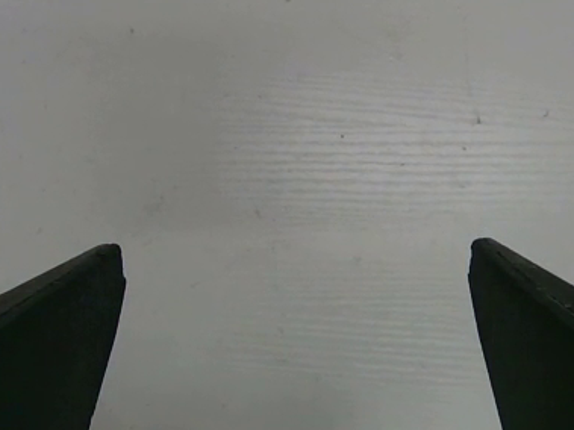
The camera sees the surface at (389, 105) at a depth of 32 cm.
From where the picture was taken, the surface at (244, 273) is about 31 cm away.
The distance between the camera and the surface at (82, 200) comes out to 32 cm.
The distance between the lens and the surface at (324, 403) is 31 cm.
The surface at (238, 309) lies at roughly 31 cm from the camera.
